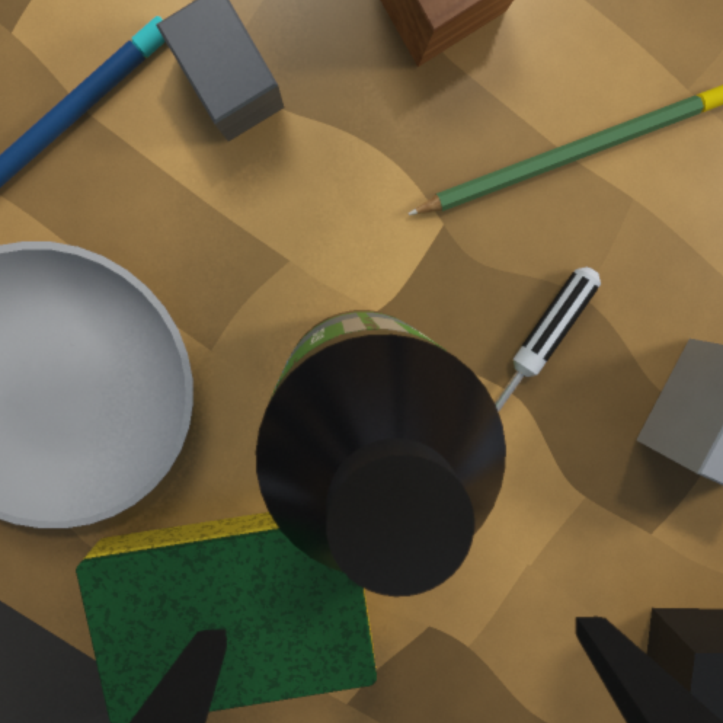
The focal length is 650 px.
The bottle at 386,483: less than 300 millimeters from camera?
Yes.
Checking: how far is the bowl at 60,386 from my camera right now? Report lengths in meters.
About 0.275 meters from the camera.
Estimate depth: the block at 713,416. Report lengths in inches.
The camera is 9.9 inches from the block at 713,416.
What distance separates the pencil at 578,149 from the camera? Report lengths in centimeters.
Close to 27.0 centimeters.
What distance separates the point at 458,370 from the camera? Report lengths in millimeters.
About 173 millimeters.
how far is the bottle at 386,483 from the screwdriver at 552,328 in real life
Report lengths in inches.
About 6.6 inches.
